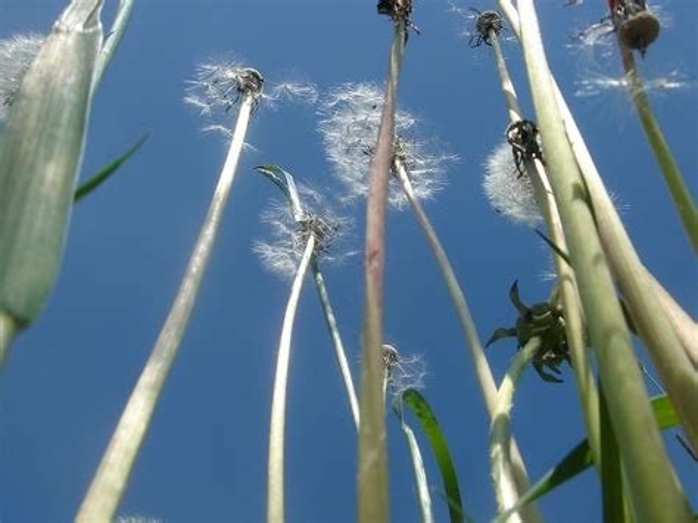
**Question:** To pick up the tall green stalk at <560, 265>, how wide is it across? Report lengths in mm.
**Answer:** 4 millimeters

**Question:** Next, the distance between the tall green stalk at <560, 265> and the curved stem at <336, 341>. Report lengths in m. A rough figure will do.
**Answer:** 0.26 meters

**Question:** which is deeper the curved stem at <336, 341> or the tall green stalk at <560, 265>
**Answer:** the curved stem

